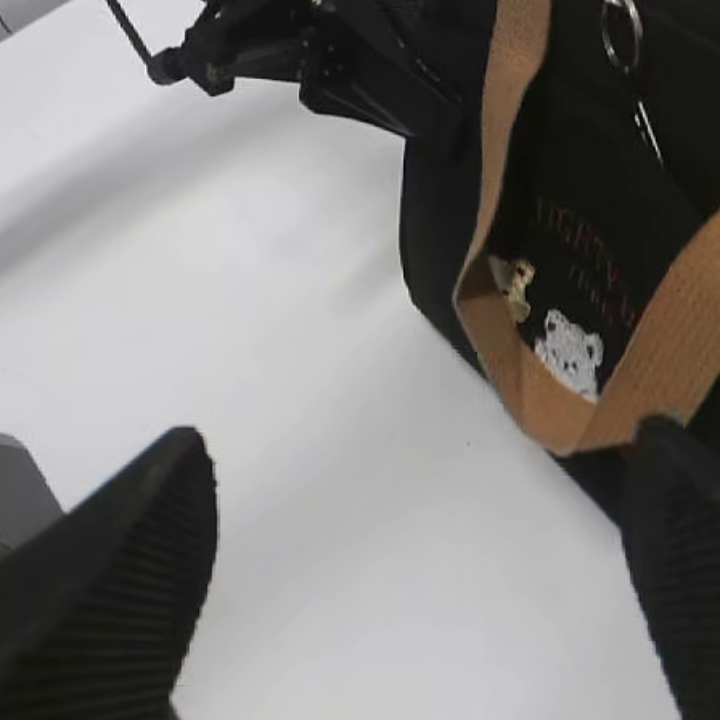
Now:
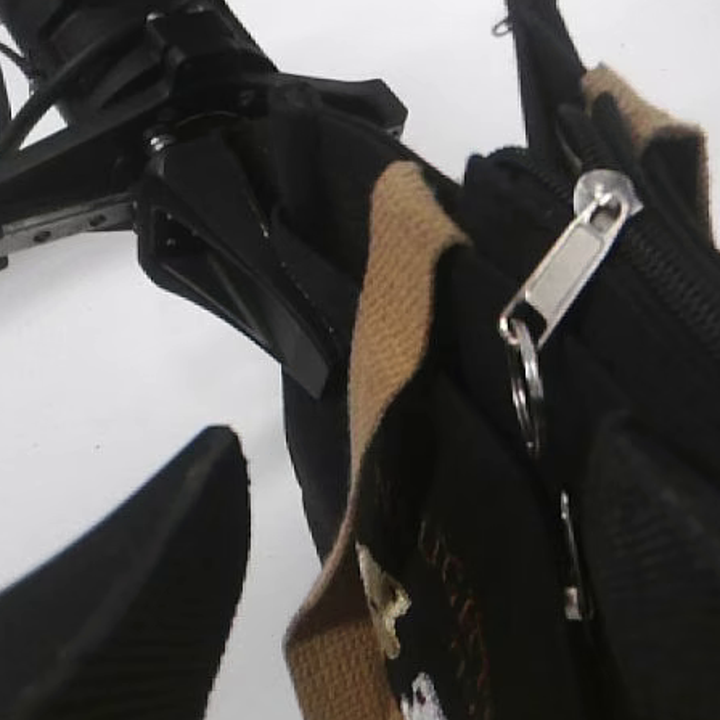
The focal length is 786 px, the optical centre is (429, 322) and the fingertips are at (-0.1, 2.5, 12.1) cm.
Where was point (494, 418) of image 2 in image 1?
[593, 82]
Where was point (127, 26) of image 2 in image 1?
out of view
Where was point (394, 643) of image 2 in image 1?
[524, 307]
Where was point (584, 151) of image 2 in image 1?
out of view
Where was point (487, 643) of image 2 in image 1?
[611, 251]
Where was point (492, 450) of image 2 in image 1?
[593, 112]
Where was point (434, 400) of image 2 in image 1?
[547, 101]
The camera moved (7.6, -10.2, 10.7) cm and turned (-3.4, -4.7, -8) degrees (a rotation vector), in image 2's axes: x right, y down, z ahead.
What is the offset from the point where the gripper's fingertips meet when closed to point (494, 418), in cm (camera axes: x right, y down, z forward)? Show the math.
In image 1: (593, 82)
Lens distortion: small
With the camera's turn undone = (593, 82) rotated by (3.4, 4.7, 8) degrees = (702, 55)
Parallax in y = 55 − 418 = -363 px
Pixels from centre = 55 − 322 = -267 px
Depth = (focal length × move down − pixels from centre × move ahead) / parallax = (786 × (-10.2) − (-267) × 10.7) / (-363) = (-8017.2 − (-2856.9)) / (-363) = -5160.3 / (-363) = 14.2 cm
Right of the camera = (x − centre x) × depth / focal length = (494 − 429) × 14.2 / 786 = 1.2 cm
Down from the camera = (y − centre y) × depth / focal length = (418 − 322) × 14.2 / 786 = 1.7 cm
From the fingertips = (right, down, depth) − fingertips = (1.2, 1.7, 14.2) − (-0.1, 2.5, 12.1) = (1.3, -0.8, 2.1) cm
Is that point where the fingertips would close? no
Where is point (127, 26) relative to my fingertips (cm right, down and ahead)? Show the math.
In image 1: out of view, so can't triangulate
Depth by eye ≈ 21.4 cm
Right of the camera = (x − centre x) × depth / focal length = (127 − 429) × 21.4 / 786 = -8.2 cm
Down from the camera = (y − centre y) × depth / focal length = (26 − 322) × 21.4 / 786 = -8.1 cm
From the fingertips = (right, down, depth) − fingertips = (-8.2, -8.1, 21.4) − (-0.1, 2.5, 12.1) = (-8.1, -10.6, 9.3) cm
Is that point where the fingertips would close? no
